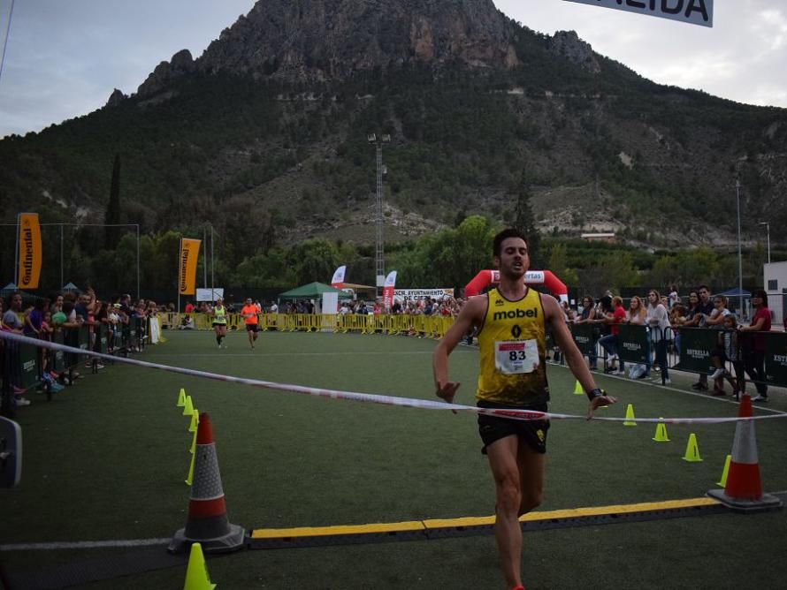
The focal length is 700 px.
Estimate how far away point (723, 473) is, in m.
6.63
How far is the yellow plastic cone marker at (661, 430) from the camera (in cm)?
885.9
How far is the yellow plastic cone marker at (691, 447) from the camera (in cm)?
773.0
